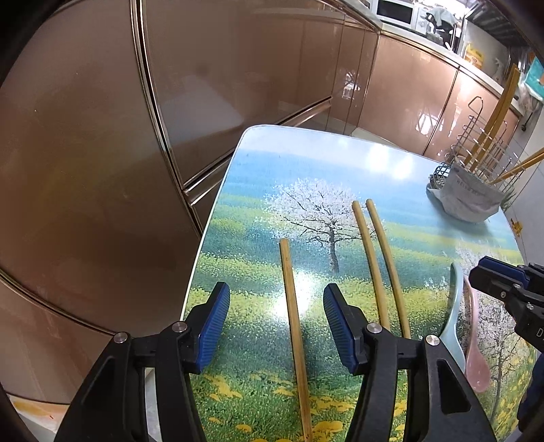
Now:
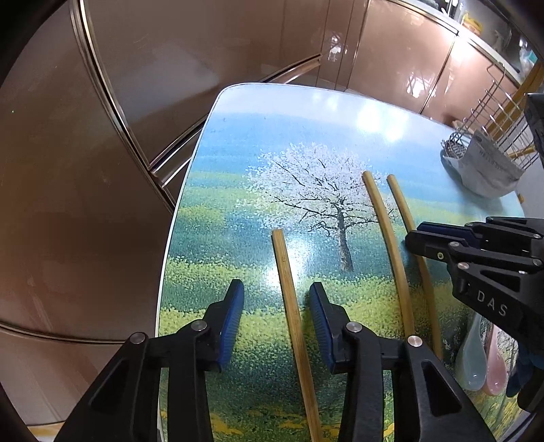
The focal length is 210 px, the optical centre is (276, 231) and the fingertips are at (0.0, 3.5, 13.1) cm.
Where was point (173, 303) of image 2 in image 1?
[202, 285]
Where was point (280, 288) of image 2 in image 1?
[283, 279]
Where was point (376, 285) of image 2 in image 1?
[357, 284]
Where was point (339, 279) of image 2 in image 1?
[327, 277]
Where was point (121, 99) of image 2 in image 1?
[166, 124]
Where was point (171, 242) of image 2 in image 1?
[203, 243]
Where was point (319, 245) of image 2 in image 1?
[314, 252]
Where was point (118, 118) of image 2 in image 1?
[163, 139]
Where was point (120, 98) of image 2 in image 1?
[165, 122]
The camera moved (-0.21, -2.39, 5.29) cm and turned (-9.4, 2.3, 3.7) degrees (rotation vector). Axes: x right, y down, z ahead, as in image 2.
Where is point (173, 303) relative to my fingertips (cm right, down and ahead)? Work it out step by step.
In image 1: (202, 285)
Lens distortion: too large to triangulate
Estimated depth ≈ 11.9 cm
Right of the camera ≈ -6.6 cm
Down from the camera ≈ 4.6 cm
From the fingertips = (right, down, depth) − fingertips = (-6.6, 4.6, 11.9) − (0.0, 3.5, 13.1) = (-6.6, 1.1, -1.2) cm
Between the fingers? no
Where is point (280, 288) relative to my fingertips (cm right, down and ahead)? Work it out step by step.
In image 1: (283, 279)
Lens distortion: small
Corrected for the turn = (283, 279) rotated by (9.4, -2.3, -3.7) degrees = (276, 243)
Parallax in y = 243 − 288 = -45 px
Pixels from centre = 243 − 231 = 12 px
Depth = (focal length × move down − pixels from centre × move ahead) ÷ parallax = (210 × (-2.39) − 12 × 5.29) ÷ (-45) = (-501.9 − 63.48) ÷ (-45) = -565.38 ÷ (-45) = 12.6 cm
Right of the camera = (x − centre x) × depth ÷ focal length = (280 − 276) × 12.6 ÷ 210 = 0.2 cm
Down from the camera = (y − centre y) × depth ÷ focal length = (288 − 231) × 12.6 ÷ 210 = 3.4 cm
From the fingertips = (right, down, depth) − fingertips = (0.2, 3.4, 12.6) − (0.0, 3.5, 13.1) = (0.2, -0.1, -0.5) cm
Between the fingers? yes
